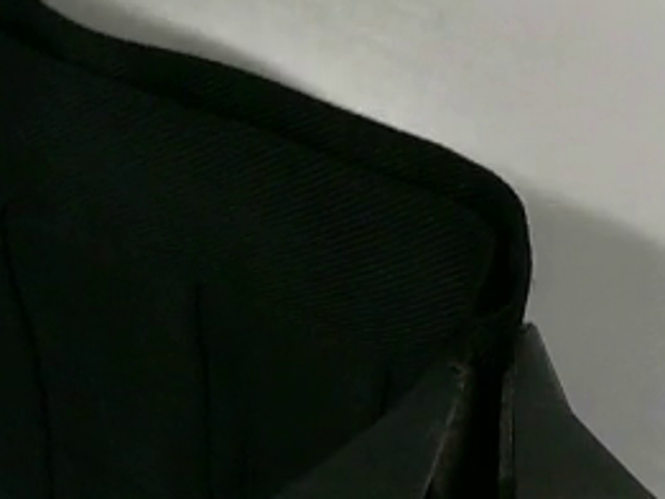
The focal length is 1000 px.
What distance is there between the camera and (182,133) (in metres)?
0.266

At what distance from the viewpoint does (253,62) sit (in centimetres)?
28.5

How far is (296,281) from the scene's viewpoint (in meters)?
0.259

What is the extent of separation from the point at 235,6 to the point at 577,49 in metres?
0.095

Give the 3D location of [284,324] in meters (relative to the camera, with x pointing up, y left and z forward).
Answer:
(-0.019, 0.011, 0.259)

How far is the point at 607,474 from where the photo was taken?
0.087 meters

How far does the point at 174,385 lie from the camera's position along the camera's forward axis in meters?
0.268

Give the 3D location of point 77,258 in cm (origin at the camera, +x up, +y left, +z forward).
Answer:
(-0.2, 6.3, 27.2)

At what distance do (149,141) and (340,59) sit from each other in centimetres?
5.5

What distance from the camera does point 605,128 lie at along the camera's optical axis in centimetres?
26.4

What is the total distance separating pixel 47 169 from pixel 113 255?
28 millimetres

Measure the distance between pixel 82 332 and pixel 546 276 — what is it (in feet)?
0.397

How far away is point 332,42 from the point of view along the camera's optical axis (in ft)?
0.920

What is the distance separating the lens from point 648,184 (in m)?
0.261

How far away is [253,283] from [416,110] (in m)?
0.064

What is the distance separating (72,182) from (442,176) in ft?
0.308

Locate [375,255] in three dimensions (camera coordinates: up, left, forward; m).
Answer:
(-0.002, -0.011, 0.254)

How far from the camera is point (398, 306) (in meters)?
0.251
